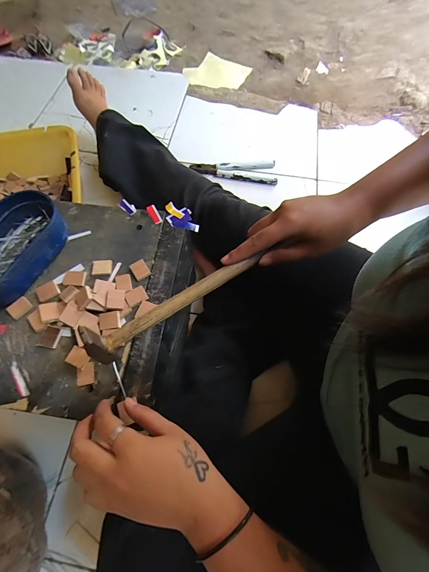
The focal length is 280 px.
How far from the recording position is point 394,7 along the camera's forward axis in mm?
1265

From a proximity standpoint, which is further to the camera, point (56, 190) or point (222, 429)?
point (56, 190)

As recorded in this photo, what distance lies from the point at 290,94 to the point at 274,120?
0.287 metres

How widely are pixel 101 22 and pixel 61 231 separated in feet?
4.614

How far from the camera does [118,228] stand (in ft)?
1.272

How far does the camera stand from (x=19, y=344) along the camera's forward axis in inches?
12.77

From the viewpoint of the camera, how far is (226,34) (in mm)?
1115

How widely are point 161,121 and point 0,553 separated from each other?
2.956 ft

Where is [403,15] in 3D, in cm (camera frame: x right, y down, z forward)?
(83.3, -119.3, 121.4)

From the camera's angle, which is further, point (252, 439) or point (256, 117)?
point (256, 117)

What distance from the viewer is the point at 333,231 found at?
27.2 cm

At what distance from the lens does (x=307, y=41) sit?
44.42 inches

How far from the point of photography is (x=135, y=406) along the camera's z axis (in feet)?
0.878

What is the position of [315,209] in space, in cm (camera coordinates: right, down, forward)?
(10.0, -7.6, 27.4)

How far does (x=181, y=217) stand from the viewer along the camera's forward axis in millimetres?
393

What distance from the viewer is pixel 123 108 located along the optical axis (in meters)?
0.812

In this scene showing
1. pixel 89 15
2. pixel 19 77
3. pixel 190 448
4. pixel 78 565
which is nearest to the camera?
pixel 190 448

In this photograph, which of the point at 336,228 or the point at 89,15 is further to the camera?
the point at 89,15

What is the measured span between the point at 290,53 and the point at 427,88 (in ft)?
1.673

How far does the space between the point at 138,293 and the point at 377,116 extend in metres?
1.057

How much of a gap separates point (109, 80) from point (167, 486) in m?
1.048

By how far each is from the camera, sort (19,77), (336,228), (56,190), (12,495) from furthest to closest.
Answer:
(19,77)
(56,190)
(12,495)
(336,228)

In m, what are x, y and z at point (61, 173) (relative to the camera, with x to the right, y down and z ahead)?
(-0.368, -0.271, 0.662)
